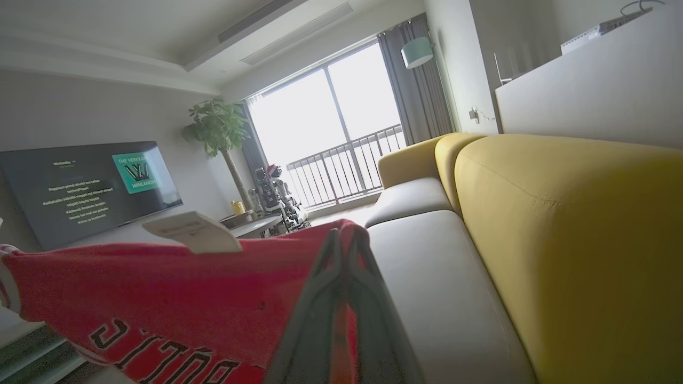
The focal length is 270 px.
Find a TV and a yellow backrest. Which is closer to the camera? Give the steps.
TV: pixel (90, 186), depth ≈ 191.6 cm
Yellow backrest: pixel (576, 240), depth ≈ 37.0 cm
Depths: 37.0 < 191.6
Answer: yellow backrest
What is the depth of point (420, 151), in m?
2.35
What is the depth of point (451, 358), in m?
0.56
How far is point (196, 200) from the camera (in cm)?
276.7
